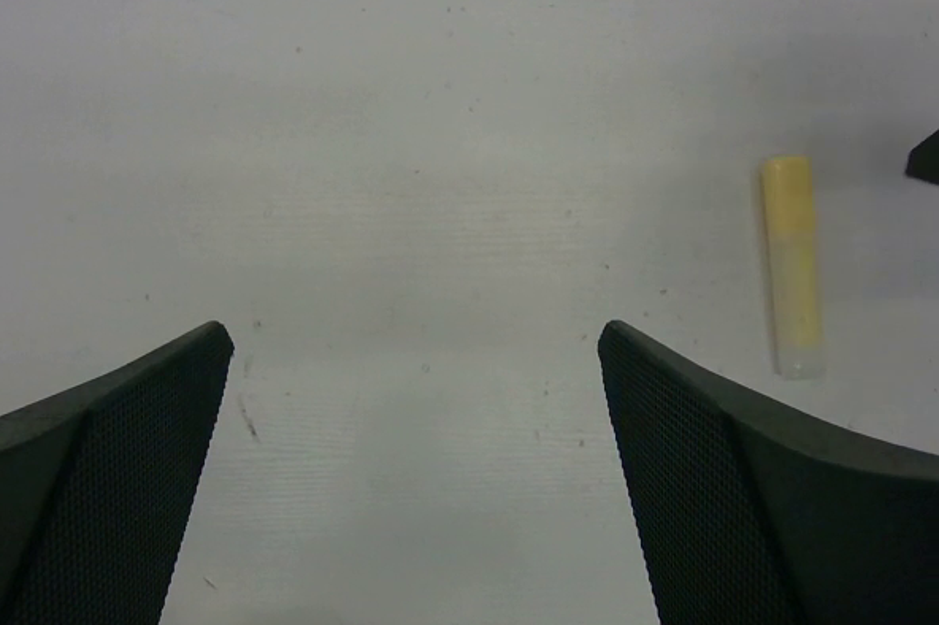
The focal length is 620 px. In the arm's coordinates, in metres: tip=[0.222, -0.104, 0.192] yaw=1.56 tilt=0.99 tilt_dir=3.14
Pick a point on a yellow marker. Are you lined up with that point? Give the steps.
Yellow marker: at (789, 205)
Spot straight below the gripper: (423, 364)
Error right in the picture ≈ 0.192 m
Error up in the picture ≈ 0.082 m
Picture right, in the arm's axes = (cos(yaw), sin(yaw)) = (cos(1.56), sin(1.56)) = (0.011, 1.000)
Picture up, in the arm's axes = (-sin(yaw), cos(yaw)) = (-1.000, 0.011)
Move = error right × picture right + error up × picture up = 0.192 × (0.011, 1.000) + 0.082 × (-1.000, 0.011) = (-0.080, 0.193) m
Goal = tip + move = (0.222, -0.104) + (-0.080, 0.193) = (0.142, 0.089) m
Length of the move = √((-0.080)² + 0.193²) = 0.209 m
Lined up (within 0.02 m)? 0.209 ≥ 0.02, so no
